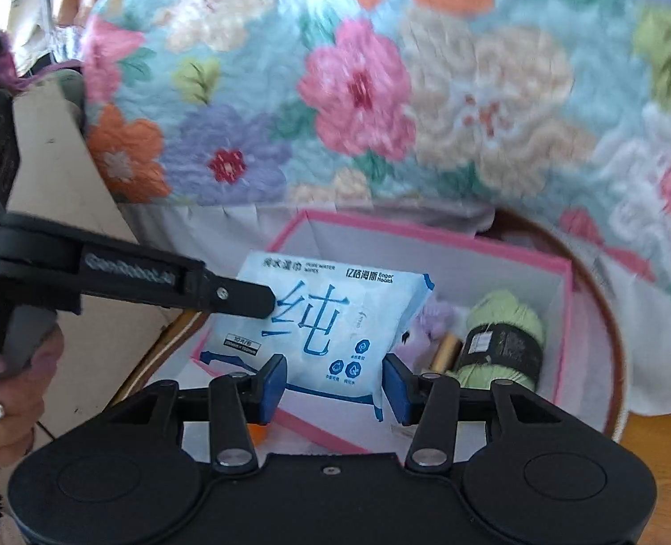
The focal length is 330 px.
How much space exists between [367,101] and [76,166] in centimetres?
32.8

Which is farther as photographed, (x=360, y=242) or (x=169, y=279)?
(x=360, y=242)

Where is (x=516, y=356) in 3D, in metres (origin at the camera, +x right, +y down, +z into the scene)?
(0.149, 0.067, 0.238)

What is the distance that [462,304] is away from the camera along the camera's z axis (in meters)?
0.35

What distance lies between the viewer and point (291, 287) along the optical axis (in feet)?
0.55

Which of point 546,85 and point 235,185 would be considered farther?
point 235,185

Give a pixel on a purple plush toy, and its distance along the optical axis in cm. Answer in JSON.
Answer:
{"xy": [437, 321], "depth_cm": 32.7}

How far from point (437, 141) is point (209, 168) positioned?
26.9 cm

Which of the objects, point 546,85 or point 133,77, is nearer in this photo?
point 546,85

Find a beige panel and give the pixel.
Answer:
[55,166]

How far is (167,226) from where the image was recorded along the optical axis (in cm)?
43.7

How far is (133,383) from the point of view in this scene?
1.248 ft

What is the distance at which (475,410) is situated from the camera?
0.08m

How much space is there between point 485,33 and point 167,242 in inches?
18.52

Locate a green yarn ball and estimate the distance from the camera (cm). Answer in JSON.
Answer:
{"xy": [508, 330], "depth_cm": 25.4}

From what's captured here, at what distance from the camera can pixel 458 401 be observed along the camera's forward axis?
79mm

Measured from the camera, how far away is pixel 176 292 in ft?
0.37

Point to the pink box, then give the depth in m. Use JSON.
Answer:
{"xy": [566, 317], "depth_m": 0.214}

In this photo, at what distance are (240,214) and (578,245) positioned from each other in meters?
0.38

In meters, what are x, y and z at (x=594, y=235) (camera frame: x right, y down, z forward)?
(0.216, -0.034, 0.213)

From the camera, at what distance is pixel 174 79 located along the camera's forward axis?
298mm
